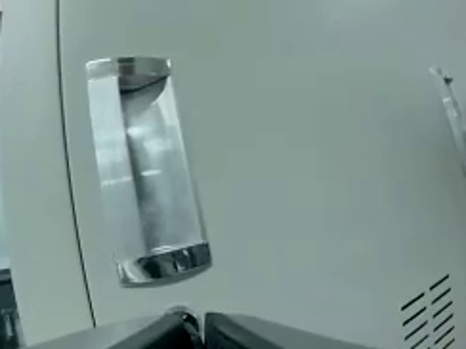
required jaw opening for the recessed metal handle at (144, 168): 42 mm
the recessed metal handle at (144, 168) camera range: 132 mm
